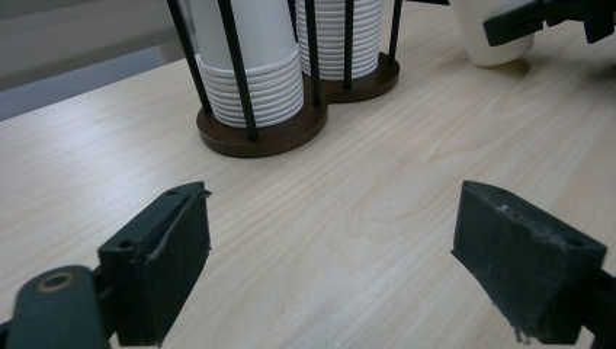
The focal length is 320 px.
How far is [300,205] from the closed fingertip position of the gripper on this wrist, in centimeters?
7.3

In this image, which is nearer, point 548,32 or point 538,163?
point 538,163

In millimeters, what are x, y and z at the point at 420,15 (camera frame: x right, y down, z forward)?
(169, -237, 465)

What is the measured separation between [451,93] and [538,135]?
3.09 inches

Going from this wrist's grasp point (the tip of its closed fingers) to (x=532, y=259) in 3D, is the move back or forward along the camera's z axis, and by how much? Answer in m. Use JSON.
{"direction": "back", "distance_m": 0.046}

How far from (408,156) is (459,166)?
1.26 inches

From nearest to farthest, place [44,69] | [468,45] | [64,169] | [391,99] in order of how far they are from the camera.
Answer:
1. [64,169]
2. [391,99]
3. [468,45]
4. [44,69]

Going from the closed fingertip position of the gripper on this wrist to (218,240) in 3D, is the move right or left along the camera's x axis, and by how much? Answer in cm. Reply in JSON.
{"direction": "left", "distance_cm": 5.8}

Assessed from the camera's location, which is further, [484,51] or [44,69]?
[44,69]

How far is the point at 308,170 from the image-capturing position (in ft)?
0.68

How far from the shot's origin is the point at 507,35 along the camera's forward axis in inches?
10.48

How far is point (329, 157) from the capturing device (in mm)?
216

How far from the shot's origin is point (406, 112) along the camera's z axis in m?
0.25

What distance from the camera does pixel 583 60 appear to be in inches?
12.06

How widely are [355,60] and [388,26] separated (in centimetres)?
19.9

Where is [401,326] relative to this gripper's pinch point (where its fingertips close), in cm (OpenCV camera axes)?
(2.8, 5.5, 1.5)

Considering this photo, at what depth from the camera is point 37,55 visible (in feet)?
3.52

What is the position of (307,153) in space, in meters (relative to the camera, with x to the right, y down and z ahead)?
(0.000, -0.015, 0.221)

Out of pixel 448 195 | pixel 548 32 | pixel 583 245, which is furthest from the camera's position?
pixel 548 32

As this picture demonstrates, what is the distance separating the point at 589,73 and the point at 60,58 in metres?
1.44

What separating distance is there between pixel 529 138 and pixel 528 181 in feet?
0.16

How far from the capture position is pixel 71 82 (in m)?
1.18

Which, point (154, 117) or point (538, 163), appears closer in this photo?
point (538, 163)

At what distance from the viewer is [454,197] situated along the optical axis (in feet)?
0.59

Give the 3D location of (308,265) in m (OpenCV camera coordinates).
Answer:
(0.001, 0.044, 0.153)

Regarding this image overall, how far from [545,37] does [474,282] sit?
0.36 m

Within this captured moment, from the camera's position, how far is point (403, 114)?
0.831 feet
